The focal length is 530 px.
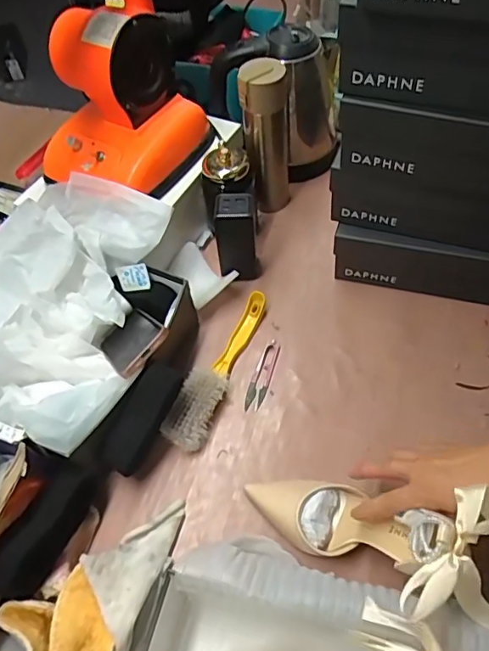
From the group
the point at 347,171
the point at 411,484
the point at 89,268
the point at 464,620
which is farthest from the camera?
the point at 89,268

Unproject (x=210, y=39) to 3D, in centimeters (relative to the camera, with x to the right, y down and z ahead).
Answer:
(-6.1, -51.8, 92.2)

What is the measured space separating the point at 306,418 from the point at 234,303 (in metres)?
0.202

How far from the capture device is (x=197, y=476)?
63.0 centimetres

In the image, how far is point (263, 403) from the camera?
0.675 metres

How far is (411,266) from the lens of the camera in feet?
2.322

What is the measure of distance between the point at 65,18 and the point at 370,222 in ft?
1.548

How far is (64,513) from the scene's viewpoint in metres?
0.563

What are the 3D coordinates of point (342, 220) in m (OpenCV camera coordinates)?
(0.131, -0.141, 0.690)

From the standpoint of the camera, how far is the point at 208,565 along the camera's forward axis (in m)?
0.494

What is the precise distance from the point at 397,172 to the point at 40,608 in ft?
1.888

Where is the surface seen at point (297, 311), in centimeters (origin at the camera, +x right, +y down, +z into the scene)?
(7.6, -2.2, 75.1)

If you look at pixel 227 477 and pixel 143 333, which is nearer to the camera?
pixel 227 477

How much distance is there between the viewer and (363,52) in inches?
19.42

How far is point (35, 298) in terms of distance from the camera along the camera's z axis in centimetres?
65.8

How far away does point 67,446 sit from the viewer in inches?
22.19

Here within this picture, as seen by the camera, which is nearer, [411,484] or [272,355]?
[411,484]

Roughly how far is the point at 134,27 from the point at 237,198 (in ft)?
0.795

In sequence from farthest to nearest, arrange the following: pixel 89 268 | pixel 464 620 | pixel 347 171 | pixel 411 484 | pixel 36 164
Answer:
pixel 36 164 > pixel 89 268 > pixel 347 171 > pixel 411 484 > pixel 464 620

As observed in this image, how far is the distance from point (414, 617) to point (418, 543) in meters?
0.065

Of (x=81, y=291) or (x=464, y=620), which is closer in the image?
(x=464, y=620)

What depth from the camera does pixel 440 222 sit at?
63.7 cm

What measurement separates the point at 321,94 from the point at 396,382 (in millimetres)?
477
